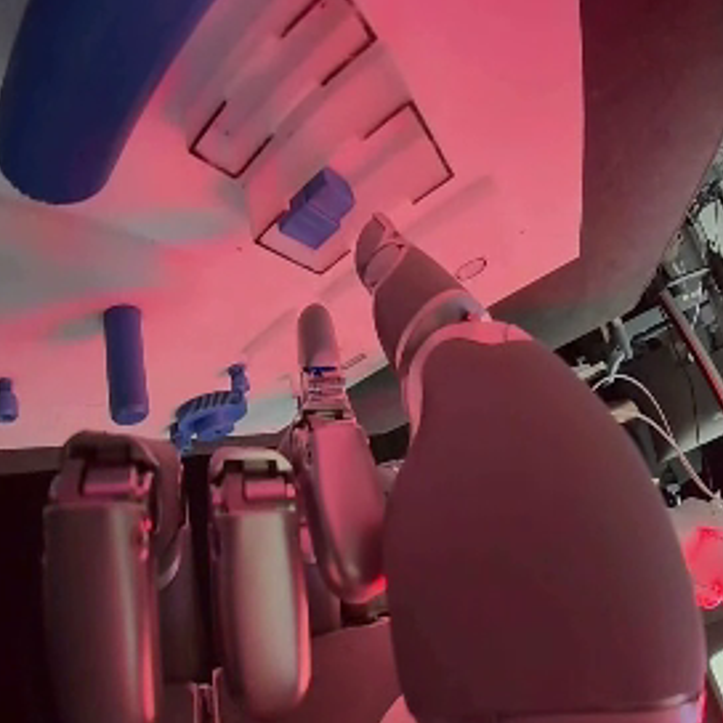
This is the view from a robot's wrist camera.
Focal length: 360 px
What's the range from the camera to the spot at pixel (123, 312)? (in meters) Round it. 0.13 meters
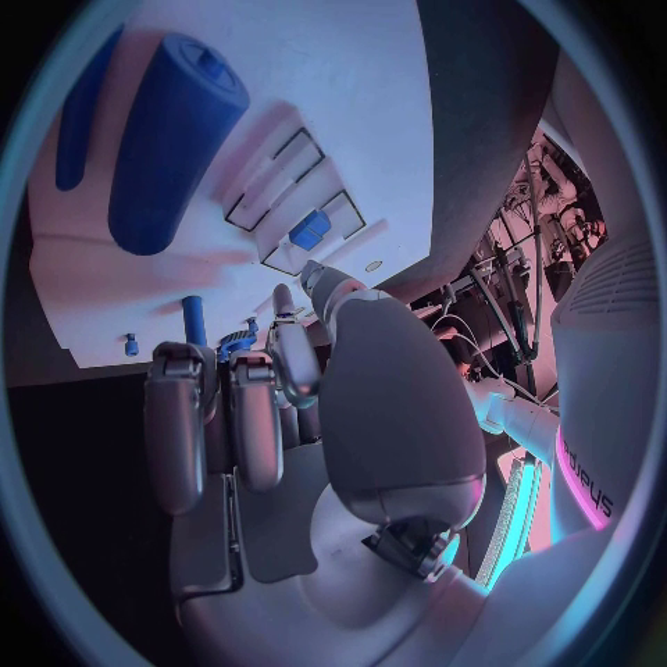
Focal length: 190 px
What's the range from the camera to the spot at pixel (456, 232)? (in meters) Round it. 0.23 meters
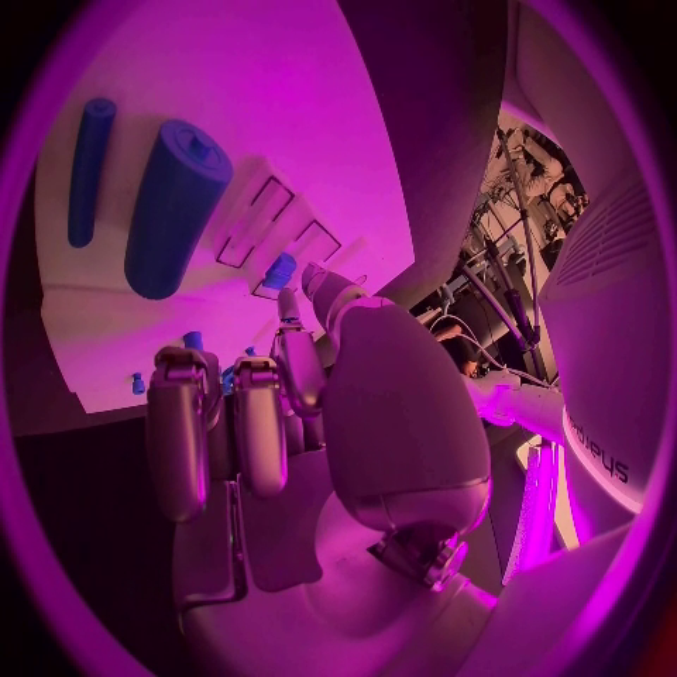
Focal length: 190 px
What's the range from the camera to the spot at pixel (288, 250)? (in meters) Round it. 0.14 meters
